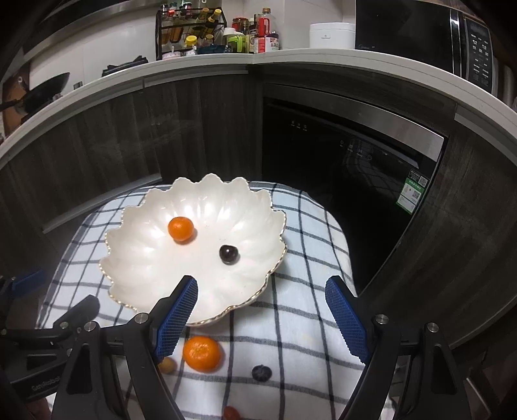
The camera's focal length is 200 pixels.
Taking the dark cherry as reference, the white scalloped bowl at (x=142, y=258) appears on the left side in the photo.
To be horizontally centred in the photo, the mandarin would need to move right.
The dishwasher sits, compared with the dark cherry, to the right in the photo.
